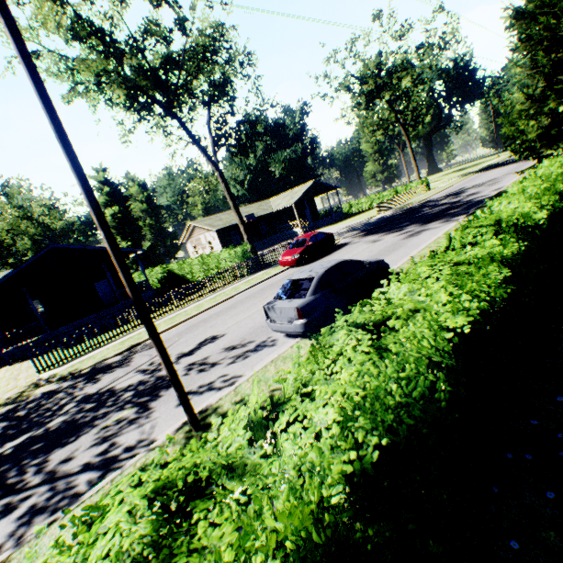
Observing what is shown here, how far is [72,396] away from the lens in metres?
10.1

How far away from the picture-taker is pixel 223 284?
20.7 metres

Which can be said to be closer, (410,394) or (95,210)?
(410,394)

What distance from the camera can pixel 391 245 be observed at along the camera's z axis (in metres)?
16.2

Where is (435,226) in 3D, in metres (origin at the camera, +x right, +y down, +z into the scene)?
(9.11, -3.25, 17.36)

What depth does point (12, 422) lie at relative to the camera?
375 inches

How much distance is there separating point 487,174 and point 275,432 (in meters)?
46.9

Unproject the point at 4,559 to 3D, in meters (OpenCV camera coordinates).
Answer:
(-4.05, 4.06, 4.26)

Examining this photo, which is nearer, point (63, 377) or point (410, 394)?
point (410, 394)

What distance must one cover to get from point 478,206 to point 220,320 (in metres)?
17.9

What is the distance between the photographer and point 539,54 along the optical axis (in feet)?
48.9

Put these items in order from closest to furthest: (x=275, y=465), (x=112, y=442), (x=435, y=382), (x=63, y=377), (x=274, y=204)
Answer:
(x=275, y=465)
(x=435, y=382)
(x=112, y=442)
(x=63, y=377)
(x=274, y=204)

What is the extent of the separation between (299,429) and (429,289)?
9.17ft

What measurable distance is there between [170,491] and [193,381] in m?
6.13

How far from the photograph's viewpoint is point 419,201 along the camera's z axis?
3238cm

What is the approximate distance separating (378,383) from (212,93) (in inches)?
1167

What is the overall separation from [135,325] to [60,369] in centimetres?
407

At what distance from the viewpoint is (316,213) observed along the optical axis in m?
50.6

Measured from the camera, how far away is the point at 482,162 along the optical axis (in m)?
71.9

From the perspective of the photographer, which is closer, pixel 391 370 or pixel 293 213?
pixel 391 370

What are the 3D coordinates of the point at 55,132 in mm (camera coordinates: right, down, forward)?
(-3451, -2270, 4530)

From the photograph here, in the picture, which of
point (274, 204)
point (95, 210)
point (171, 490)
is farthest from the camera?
point (274, 204)

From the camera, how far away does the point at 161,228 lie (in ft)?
231
